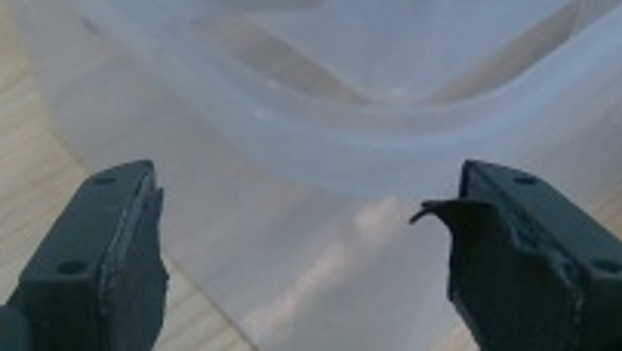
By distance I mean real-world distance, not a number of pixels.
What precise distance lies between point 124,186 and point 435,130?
2.08 inches

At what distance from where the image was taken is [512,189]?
0.316 ft

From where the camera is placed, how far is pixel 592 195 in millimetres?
235

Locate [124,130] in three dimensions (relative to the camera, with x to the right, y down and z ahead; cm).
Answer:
(-5.7, -1.3, 20.1)

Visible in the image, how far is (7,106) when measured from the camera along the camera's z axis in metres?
0.26

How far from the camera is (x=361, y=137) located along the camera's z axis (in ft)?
0.37

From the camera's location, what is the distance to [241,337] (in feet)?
0.65

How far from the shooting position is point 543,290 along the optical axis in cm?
8.3

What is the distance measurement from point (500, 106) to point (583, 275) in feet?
0.17

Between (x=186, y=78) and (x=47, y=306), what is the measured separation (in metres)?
0.06

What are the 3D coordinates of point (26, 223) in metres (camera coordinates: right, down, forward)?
(-0.098, 0.016, 0.223)

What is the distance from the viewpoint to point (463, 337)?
203mm

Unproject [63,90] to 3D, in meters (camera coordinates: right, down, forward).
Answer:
(-0.083, -0.028, 0.221)

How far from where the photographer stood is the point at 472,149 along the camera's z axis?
117 mm

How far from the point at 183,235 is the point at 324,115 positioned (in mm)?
100

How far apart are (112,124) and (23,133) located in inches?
2.74

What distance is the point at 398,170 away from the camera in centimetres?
11.2
